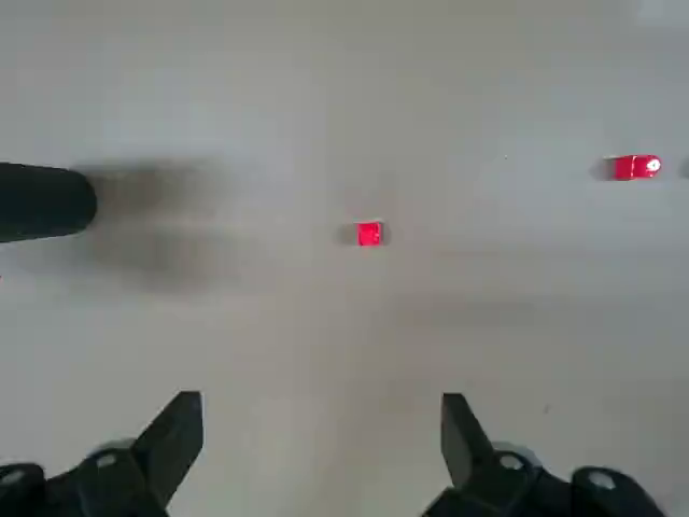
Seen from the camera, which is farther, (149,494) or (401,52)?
(401,52)

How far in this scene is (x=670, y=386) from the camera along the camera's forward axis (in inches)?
25.91

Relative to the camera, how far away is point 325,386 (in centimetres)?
65.6

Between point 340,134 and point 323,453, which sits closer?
point 340,134

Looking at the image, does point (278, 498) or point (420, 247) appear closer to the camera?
point (420, 247)

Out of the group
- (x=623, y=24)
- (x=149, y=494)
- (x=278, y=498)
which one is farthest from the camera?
(x=278, y=498)

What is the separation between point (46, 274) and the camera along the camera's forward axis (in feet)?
2.07

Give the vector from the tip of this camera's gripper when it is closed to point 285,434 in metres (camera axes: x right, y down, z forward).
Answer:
(-0.089, 0.222, 0.512)

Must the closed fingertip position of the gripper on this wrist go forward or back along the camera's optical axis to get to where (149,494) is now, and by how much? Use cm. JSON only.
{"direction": "back", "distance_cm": 7.4}

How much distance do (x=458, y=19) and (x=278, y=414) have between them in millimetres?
643

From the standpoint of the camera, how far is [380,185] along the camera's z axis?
0.61 m

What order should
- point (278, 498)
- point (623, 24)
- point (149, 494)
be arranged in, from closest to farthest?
point (149, 494) → point (623, 24) → point (278, 498)

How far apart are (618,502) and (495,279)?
57.6 cm

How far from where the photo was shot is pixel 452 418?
12.5 centimetres

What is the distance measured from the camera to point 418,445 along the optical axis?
671 mm

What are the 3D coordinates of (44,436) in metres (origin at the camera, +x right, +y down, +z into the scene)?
(-0.487, 0.278, 0.668)

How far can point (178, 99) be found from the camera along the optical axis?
0.59 meters

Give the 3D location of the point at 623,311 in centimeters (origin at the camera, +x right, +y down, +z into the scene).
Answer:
(42.9, 7.3, 64.0)

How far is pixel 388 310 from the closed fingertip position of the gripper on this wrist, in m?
0.49

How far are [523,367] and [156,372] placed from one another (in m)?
0.58

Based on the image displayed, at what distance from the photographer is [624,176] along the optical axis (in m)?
0.59

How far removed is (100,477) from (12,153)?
2.305ft

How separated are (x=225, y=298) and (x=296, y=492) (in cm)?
34.2

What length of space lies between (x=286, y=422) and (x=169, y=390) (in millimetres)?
192

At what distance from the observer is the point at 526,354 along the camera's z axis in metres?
0.65

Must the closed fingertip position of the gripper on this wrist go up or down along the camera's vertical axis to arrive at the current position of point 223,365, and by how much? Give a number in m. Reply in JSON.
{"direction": "down", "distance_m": 0.107}

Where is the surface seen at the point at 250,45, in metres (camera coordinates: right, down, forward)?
(-0.135, -0.308, 0.584)
